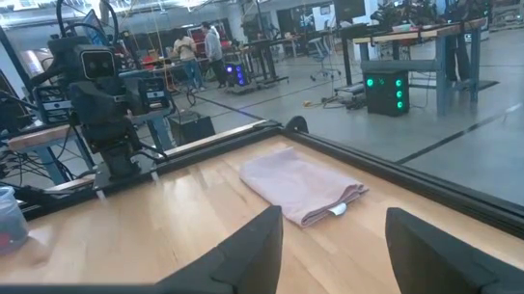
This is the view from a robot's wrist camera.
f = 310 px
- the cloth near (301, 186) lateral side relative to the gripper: Left
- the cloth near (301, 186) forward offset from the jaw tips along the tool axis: 35.3 cm
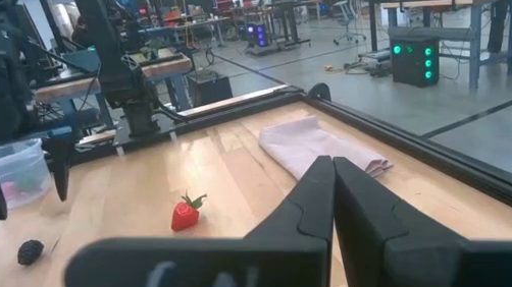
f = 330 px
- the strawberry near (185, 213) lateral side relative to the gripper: Left
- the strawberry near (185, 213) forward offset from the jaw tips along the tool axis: 24.6 cm
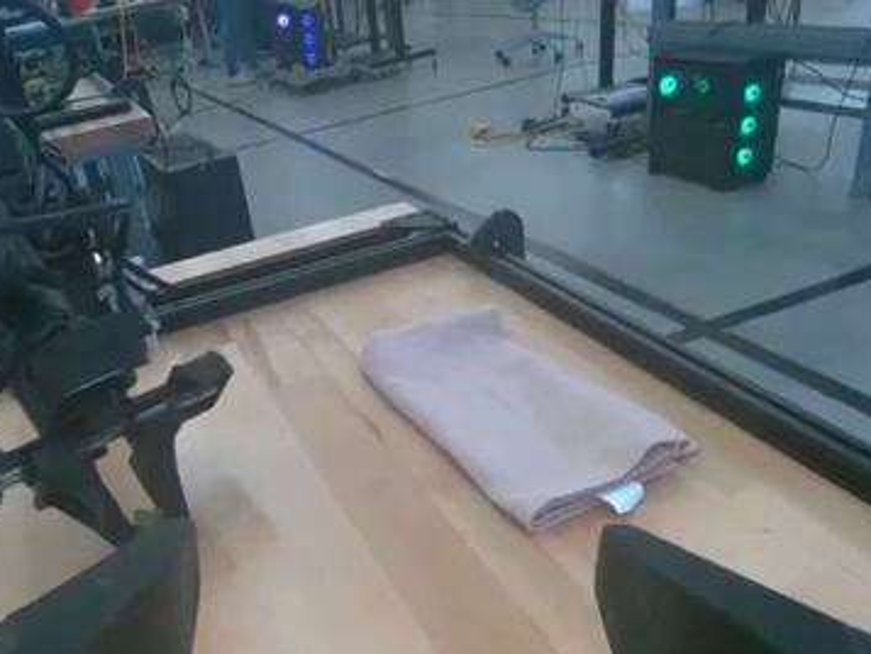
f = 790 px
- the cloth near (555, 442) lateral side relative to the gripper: Right
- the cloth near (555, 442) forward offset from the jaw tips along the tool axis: 34.5 cm
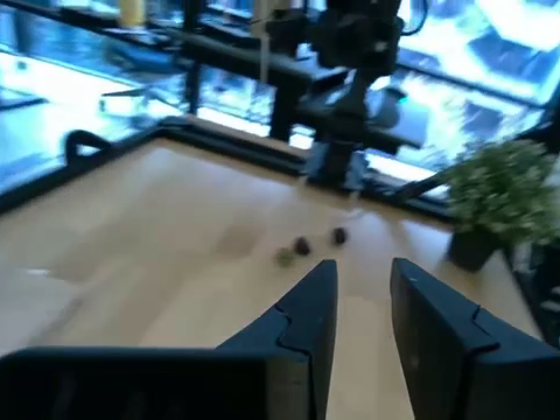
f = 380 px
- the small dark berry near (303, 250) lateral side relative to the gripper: Left
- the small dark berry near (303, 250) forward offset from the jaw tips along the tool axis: 39.9 cm
